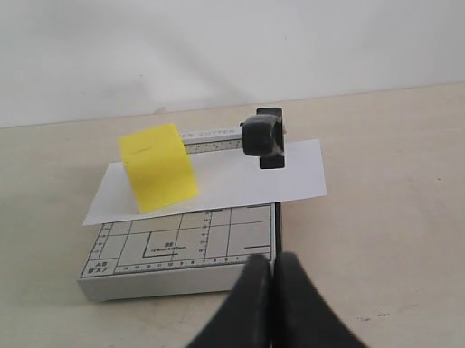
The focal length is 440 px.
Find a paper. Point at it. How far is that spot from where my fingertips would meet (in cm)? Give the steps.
Where the fingertips would meet: pixel (271, 284), depth ≈ 12.0 cm
Paper: pixel (157, 166), depth ≈ 43.9 cm
Ahead = object depth - fingertip depth = 43.9 - 12.0 = 31.9 cm
Right of the fingertips ≈ -11.4 cm
Down from the fingertips ≈ -3.1 cm
Distance = sqrt(ahead^2 + right^2 + down^2) = sqrt(31.9^2 + (-11.4)^2 + (-3.1)^2) = 34.0 cm
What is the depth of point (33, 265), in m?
0.48
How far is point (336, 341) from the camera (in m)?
0.08
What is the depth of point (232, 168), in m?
0.51
